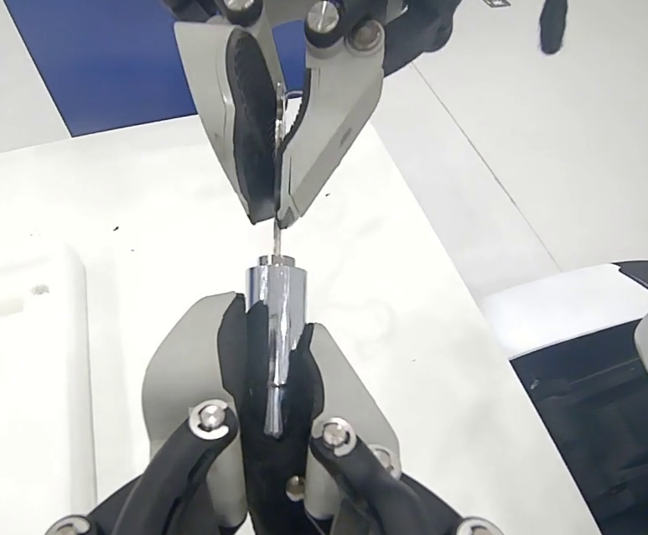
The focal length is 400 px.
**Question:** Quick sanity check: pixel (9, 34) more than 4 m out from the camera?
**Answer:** Nope

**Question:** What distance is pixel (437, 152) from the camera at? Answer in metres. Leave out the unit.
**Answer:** 1.58

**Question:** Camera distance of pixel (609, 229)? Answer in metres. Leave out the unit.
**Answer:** 1.42

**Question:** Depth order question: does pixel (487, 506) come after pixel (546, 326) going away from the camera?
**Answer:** Nope

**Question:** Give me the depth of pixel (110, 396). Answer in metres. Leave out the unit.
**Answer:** 0.34

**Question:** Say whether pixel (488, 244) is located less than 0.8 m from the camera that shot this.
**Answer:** Nope

